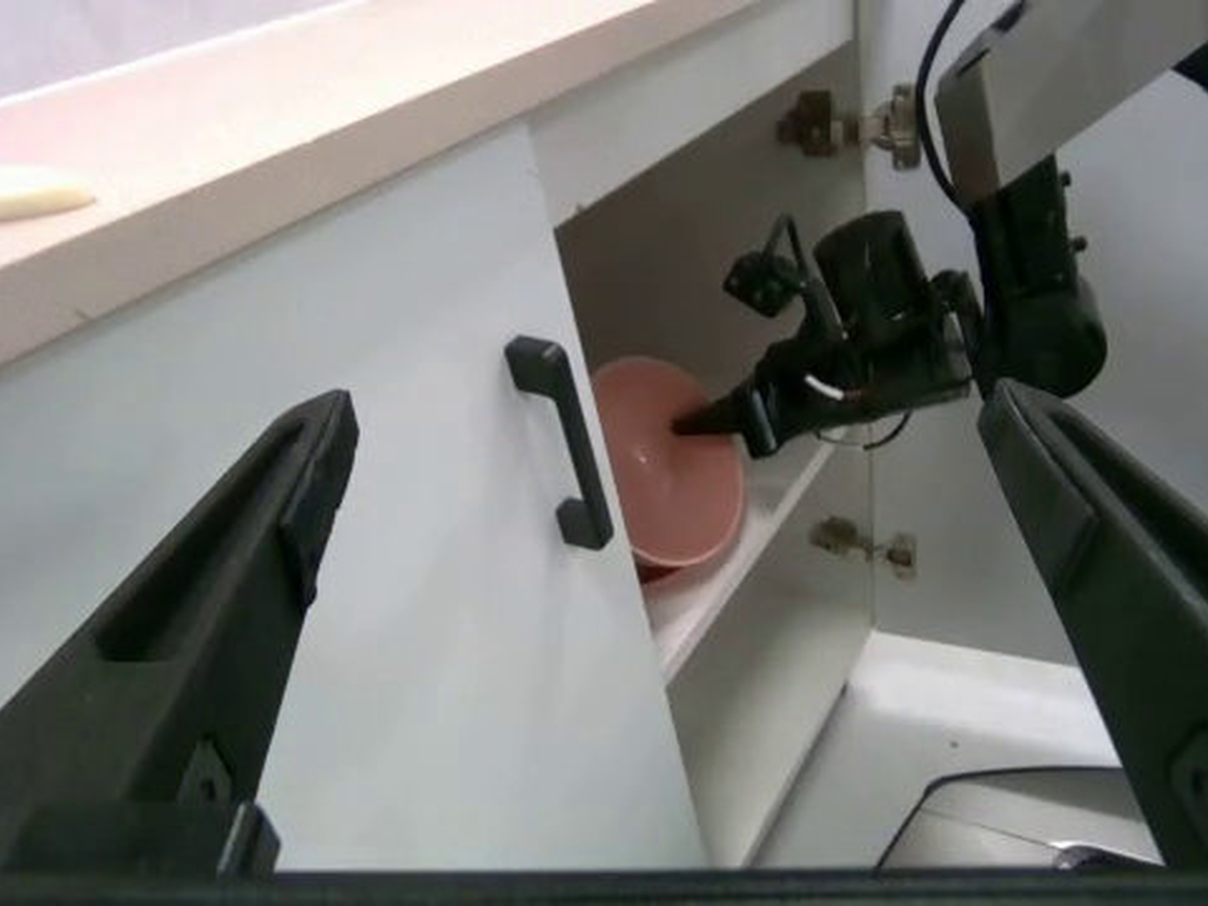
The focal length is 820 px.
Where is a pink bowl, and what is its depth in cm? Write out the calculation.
Location: (678, 474)
Edges: (650, 362), (700, 562)
Apparent span = √((700 − 650)² + (562 − 362)²) = 206 px
Real span ≈ 15.0 cm
Depth = focal length × real span ÷ apparent span = 820 × 15.0 ÷ 206 = 59.7 cm
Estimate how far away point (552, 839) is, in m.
0.37
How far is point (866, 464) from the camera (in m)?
0.77
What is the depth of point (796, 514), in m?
0.84
